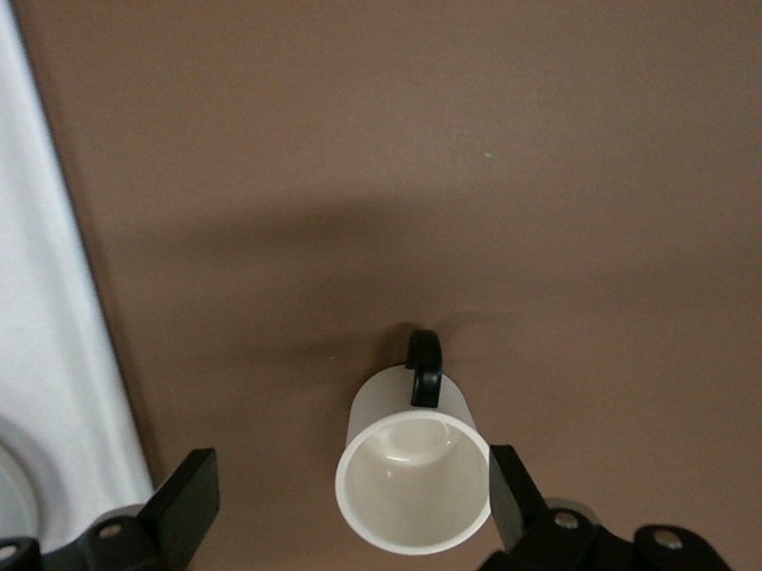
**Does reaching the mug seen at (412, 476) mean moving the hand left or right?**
Right

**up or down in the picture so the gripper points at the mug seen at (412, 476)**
Down

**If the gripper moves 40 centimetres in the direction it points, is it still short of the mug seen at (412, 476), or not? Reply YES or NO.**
NO

